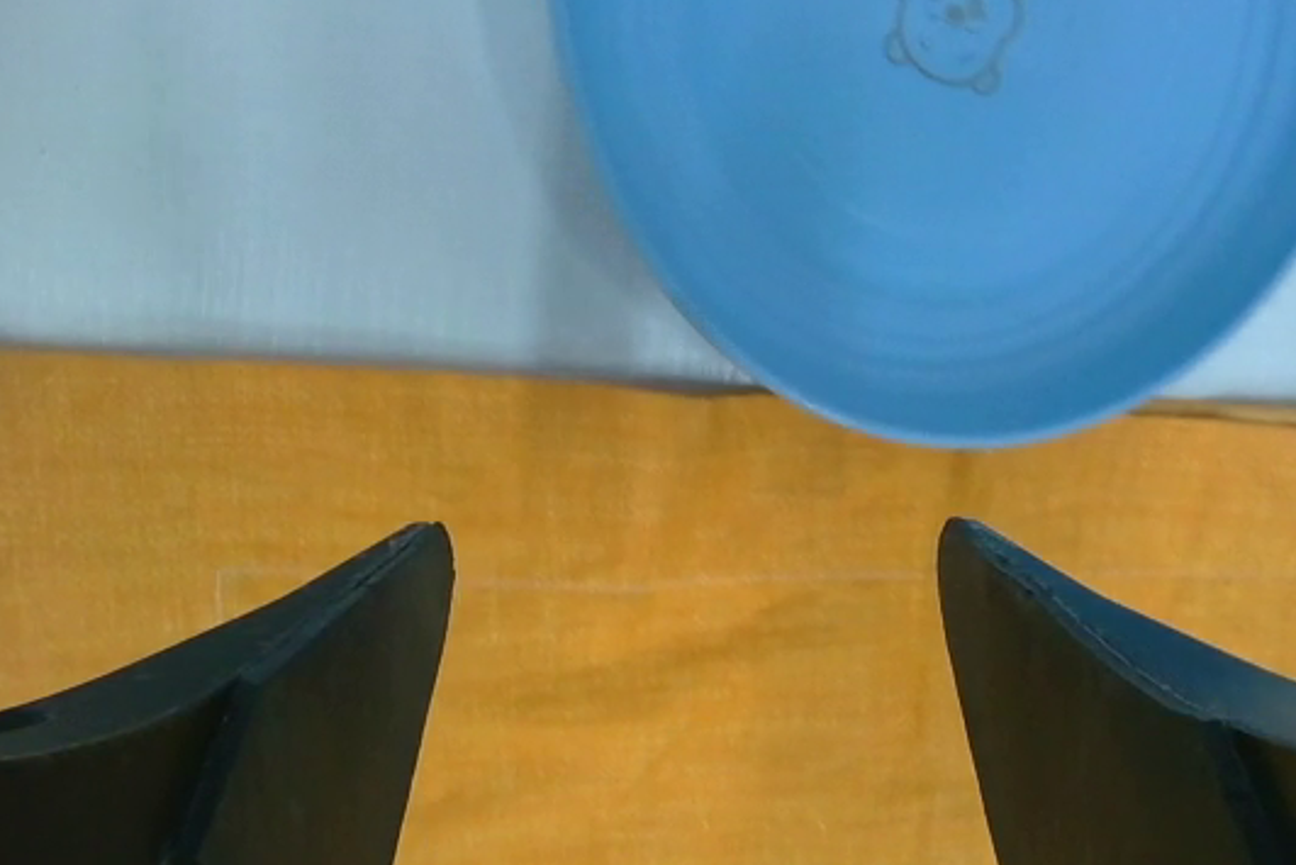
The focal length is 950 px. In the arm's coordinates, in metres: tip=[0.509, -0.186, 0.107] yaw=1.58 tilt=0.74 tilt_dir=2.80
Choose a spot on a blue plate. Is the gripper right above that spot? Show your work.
Blue plate: at (968, 125)
Where the gripper would land: (599, 451)
Offset right in the picture ≈ 0.089 m
Offset up in the picture ≈ 0.074 m
Picture right, in the arm's axes = (cos(yaw), sin(yaw)) = (cos(1.58), sin(1.58)) = (-0.009, 1.000)
Picture up, in the arm's axes = (-sin(yaw), cos(yaw)) = (-1.000, -0.009)
Move = offset right · picture right + offset up · picture up = 0.089 · (-0.009, 1.000) + 0.074 · (-1.000, -0.009) = (-0.075, 0.088) m
Goal = tip + move = (0.509, -0.186) + (-0.075, 0.088) = (0.434, -0.098) m
Distance to move = √((-0.075)² + 0.088²) = 0.116 m
Lined up (within 0.02 m)? 0.116 ≥ 0.02, so no
